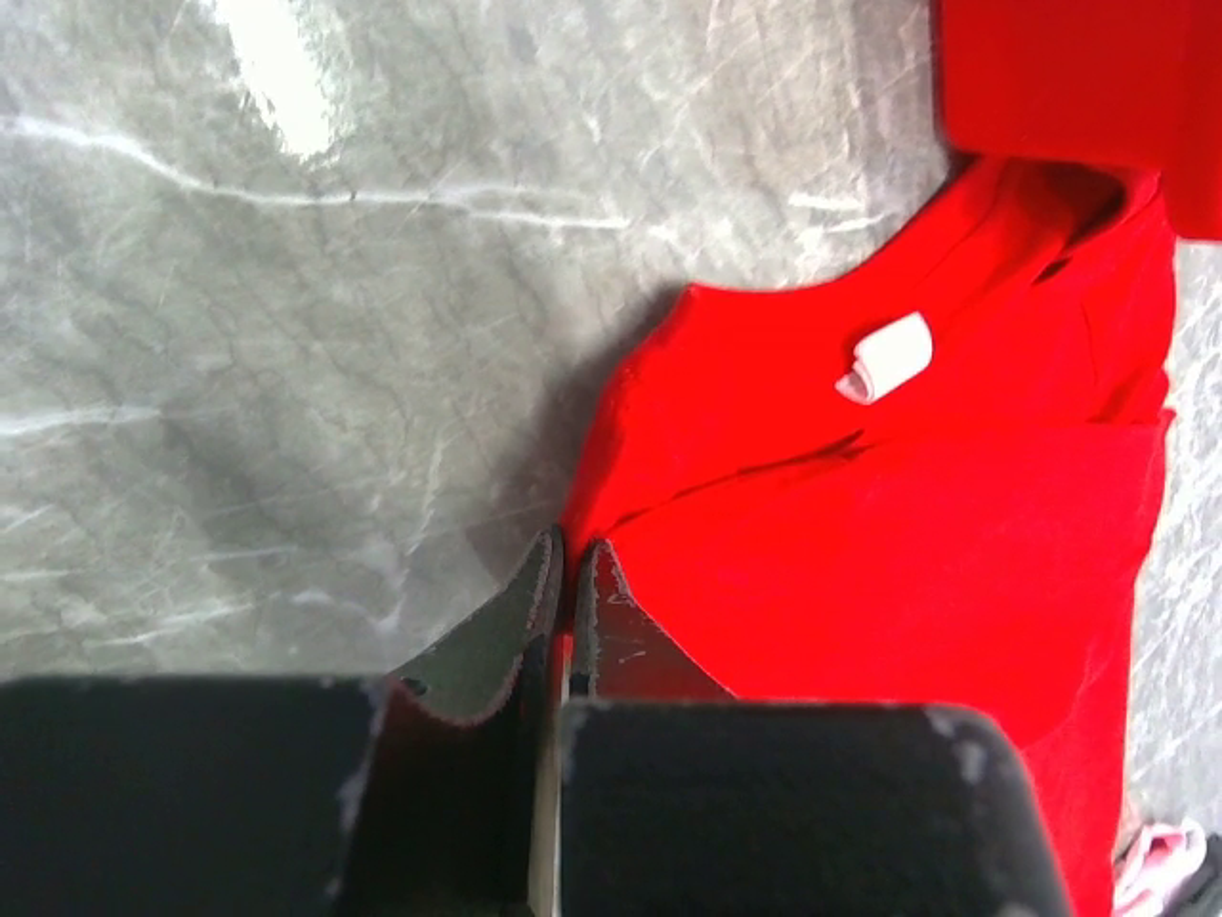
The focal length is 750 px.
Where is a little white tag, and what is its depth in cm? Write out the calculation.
Pixel: (886, 358)
Edge pixels: (838, 390), (929, 330)
Apparent size = sqrt((929 - 838)**2 + (390 - 330)**2) = 109 px
Physical size ~ 3.1 cm
Depth = focal length * physical size / apparent size = 750 * 3.1 / 109 = 21.3 cm
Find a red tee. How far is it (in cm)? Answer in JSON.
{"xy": [917, 516], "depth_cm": 23.8}
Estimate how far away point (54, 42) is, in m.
0.11
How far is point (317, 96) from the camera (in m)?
0.12
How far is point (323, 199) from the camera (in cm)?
13.1
